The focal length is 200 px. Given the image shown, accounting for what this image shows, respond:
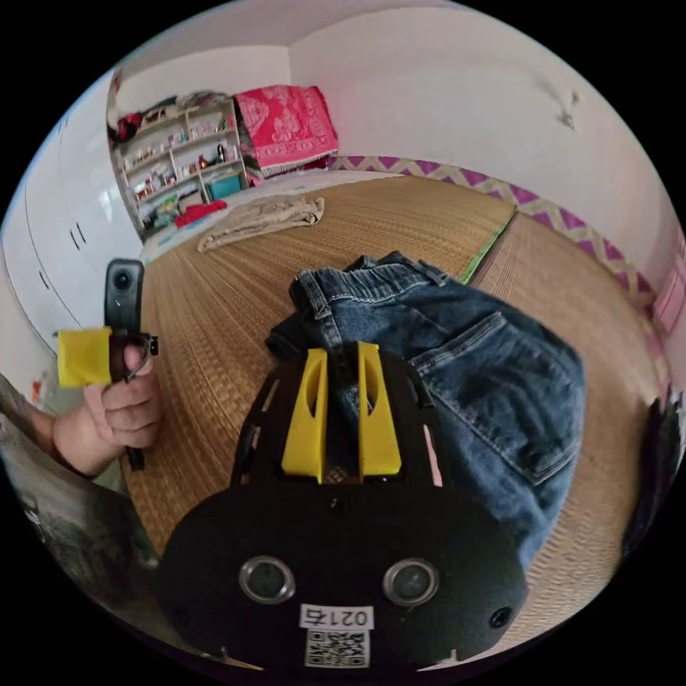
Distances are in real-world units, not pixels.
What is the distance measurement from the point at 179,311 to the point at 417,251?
0.726 m

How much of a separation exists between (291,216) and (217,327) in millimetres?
636

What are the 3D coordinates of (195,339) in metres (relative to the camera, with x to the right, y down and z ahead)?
(-0.339, -0.021, 0.378)

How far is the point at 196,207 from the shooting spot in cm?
139.0

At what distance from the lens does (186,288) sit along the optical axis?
0.523m

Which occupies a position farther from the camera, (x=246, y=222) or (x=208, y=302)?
(x=246, y=222)

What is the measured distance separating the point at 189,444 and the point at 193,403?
0.244 feet

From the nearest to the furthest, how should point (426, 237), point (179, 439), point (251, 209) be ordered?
point (179, 439) → point (426, 237) → point (251, 209)

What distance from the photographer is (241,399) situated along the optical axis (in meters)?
0.290

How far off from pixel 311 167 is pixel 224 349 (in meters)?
3.340

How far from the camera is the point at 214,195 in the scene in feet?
6.459

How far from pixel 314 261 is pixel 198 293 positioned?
363 millimetres

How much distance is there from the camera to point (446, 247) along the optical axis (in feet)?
1.891

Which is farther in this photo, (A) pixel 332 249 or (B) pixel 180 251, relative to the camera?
(B) pixel 180 251

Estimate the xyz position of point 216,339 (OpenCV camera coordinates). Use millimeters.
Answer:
(-271, -18, 371)

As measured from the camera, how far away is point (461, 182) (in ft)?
4.912

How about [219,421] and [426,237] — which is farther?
[426,237]

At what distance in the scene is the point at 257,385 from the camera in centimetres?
30.4

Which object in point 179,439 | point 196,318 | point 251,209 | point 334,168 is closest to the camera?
point 179,439

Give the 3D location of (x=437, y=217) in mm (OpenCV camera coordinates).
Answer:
(426, -612, 774)

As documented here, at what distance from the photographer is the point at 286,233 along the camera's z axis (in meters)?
0.692

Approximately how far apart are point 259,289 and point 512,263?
856 mm

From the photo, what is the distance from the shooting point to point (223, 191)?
1.997 metres
